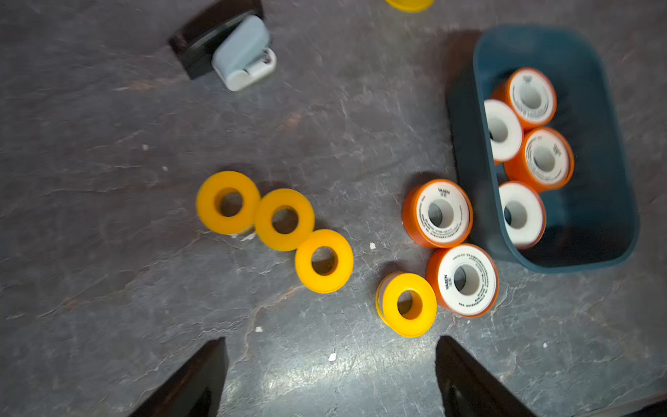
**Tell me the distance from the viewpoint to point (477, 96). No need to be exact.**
Its depth is about 25 cm.

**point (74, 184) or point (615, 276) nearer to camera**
I'd say point (74, 184).

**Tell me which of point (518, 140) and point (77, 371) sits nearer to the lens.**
Point (77, 371), it seems.

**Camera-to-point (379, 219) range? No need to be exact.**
Roughly 28 cm.

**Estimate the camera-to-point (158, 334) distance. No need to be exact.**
About 23 cm.

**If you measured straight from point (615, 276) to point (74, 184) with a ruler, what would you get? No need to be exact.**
approx 63 cm

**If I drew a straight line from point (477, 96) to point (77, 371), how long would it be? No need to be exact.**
Best guess: 45 cm.

